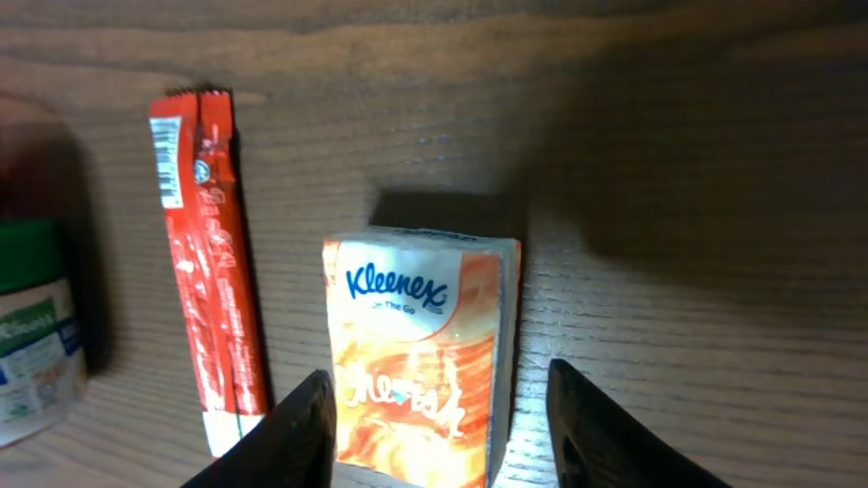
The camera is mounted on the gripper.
forward end effector travel left to the red stick packet at (x=191, y=115):
8 centimetres.
offset to the orange-and-white packet at (x=421, y=283), gripper frame:
0 centimetres to the left, then 2 centimetres up, then 2 centimetres forward.
required lateral move for the red stick packet at (x=191, y=115):
Left.
in-hand camera vertical offset from the gripper's centerline to the red stick packet at (x=191, y=115):
5 centimetres up.
